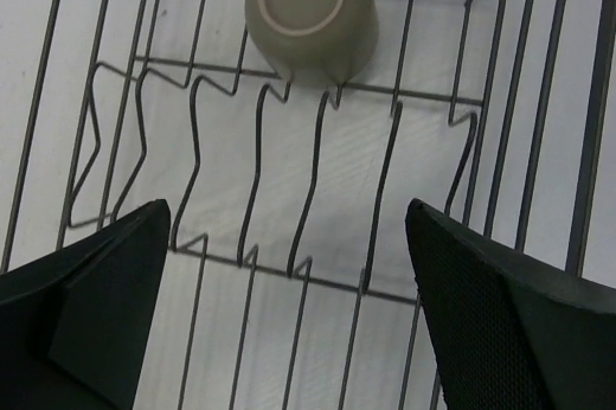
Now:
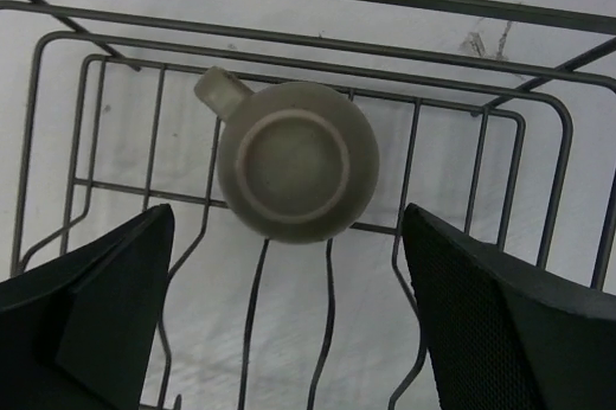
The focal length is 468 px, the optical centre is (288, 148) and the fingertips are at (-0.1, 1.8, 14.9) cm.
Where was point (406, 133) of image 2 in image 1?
[403, 12]
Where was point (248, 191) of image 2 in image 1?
[267, 16]
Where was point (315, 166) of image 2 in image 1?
out of view
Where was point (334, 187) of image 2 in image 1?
[333, 6]
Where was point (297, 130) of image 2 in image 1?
out of view
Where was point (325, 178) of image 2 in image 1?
[326, 0]
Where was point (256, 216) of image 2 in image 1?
[273, 37]
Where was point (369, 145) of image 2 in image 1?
out of view
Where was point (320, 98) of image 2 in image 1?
out of view
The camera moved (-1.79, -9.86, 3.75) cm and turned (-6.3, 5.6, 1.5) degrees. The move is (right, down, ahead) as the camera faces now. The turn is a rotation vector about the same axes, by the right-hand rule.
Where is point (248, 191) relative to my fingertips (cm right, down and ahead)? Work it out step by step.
Match in image 1: (267, 16)
Lens distortion: small
Corrected for the turn = (267, 16) rotated by (6.3, -5.6, -1.5) degrees = (215, -42)
Shift in y = -42 - 191 = -233 px
Pixels from centre = -42 - 148 = -190 px
Depth = (focal length · move down - pixels from centre · move ahead) / shift = (468 · (-9.86) - (-190) · 3.75) / (-233) = (-4614.48 - (-712.5)) / (-233) = -3901.98 / (-233) = 16.7 cm
Right of the camera = (x - centre x) · depth / focal length = (248 - 288) · 16.7 / 468 = -1.4 cm
Down from the camera = (y - centre y) · depth / focal length = (191 - 148) · 16.7 / 468 = 1.5 cm
Offset = (right, down, depth) - fingertips = (-1.4, 1.5, 16.7) - (-0.1, 1.8, 14.9) = (-1.3, -0.3, 1.8) cm
Would closing now pinch that exact spot? maybe
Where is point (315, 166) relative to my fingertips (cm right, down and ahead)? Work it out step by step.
Match in image 1: out of view, so can't triangulate
Depth ≈ 16.2 cm
Right of the camera = (x - centre x) · depth / focal length = (315 - 288) · 16.2 / 468 = 0.9 cm
Down from the camera = (y - centre y) · depth / focal length = (166 - 148) · 16.2 / 468 = 0.6 cm
Offset = (right, down, depth) - fingertips = (0.9, 0.6, 16.2) - (-0.1, 1.8, 14.9) = (1.0, -1.2, 1.3) cm
Would closing now pinch that exact spot? no
